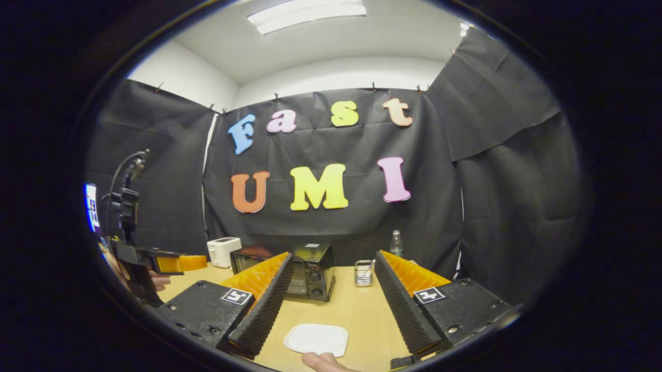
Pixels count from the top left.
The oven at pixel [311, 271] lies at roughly 42.8 centimetres from the camera.
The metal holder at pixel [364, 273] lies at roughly 55.7 centimetres from the camera.
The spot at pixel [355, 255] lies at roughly 87.3 centimetres from the camera.
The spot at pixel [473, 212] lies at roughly 64.1 centimetres from the camera.
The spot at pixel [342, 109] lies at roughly 116.9 centimetres from the camera.
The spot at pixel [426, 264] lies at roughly 74.8 centimetres from the camera.
